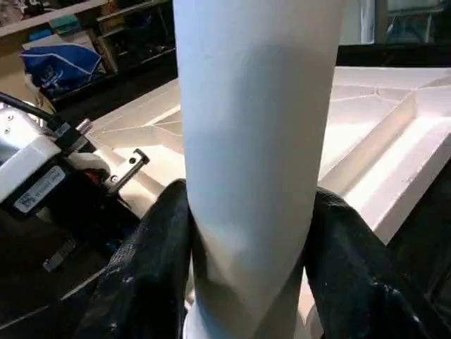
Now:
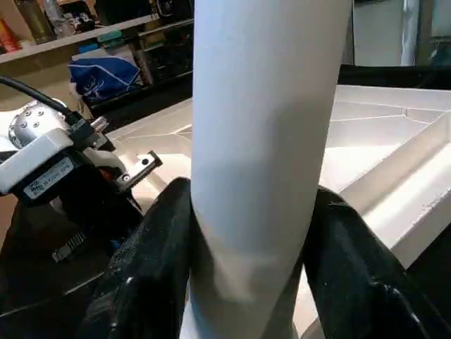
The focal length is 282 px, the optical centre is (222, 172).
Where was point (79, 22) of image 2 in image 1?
[25, 6]
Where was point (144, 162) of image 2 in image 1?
[131, 161]
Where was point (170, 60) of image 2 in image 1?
[133, 45]
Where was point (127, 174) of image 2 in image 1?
[114, 175]
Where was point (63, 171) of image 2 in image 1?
[55, 180]
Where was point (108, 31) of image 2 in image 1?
[61, 15]
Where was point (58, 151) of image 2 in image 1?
[46, 160]
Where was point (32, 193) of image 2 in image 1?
[24, 206]
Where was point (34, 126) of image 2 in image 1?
[5, 132]
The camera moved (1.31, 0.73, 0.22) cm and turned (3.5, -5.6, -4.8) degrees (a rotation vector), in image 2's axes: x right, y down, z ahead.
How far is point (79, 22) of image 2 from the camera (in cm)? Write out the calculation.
Match in image 1: (25, 6)
Lens distortion: small
Without the rotation = (25, 6) rotated by (-3.5, 5.6, 4.8) degrees = (81, 24)
Disparity in x = 81 − 79 = 2 px, too small to triangulate
Depth ≈ 119.3 cm
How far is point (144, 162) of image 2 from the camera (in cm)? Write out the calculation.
Match in image 1: (131, 161)
Lens distortion: small
Without the rotation = (131, 161) rotated by (-3.5, 5.6, 4.8) degrees = (161, 172)
Disparity in x = 161 − 144 = 17 px
Pixels from centre = 161 − 222 = -61 px
Depth = (focal length × move right − pixels from centre × move ahead) / disparity = (282 × 1.31 − (-61) × 0.22) / 17 = (369.42 − (-13.42)) / 17 = 382.84 / 17 = 22.5 cm
